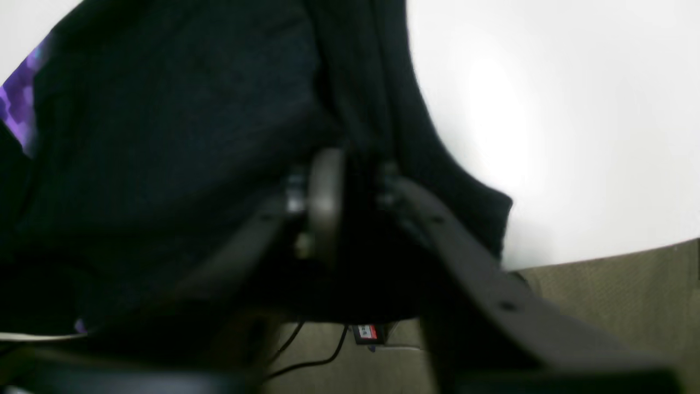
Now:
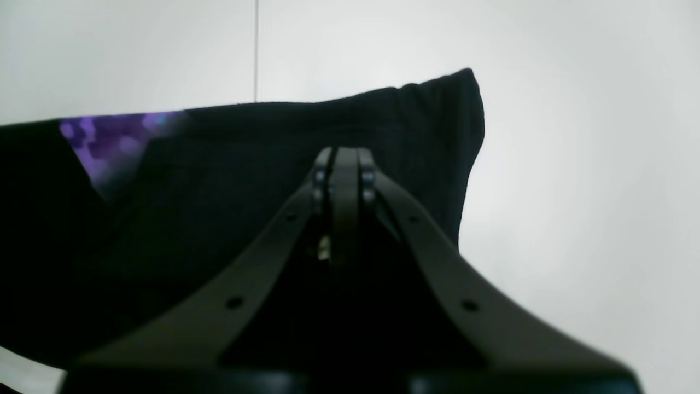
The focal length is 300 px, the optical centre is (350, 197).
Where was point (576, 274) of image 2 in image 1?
out of view
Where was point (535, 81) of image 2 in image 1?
out of view
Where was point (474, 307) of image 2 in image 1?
on the gripper
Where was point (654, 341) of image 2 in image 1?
out of view
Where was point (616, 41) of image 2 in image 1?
out of view
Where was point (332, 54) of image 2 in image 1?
out of view
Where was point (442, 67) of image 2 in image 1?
out of view
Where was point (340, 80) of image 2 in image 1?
out of view
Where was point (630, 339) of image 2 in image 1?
out of view
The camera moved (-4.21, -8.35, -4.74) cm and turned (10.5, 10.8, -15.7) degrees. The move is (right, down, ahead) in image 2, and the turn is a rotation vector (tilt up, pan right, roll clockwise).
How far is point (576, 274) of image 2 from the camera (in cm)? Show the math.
Same point in image 1: out of view, so can't triangulate
Depth by eye ≈ 18.6 cm
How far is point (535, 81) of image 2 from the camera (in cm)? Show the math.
Same point in image 1: out of view, so can't triangulate
Depth by eye ≈ 19.4 cm
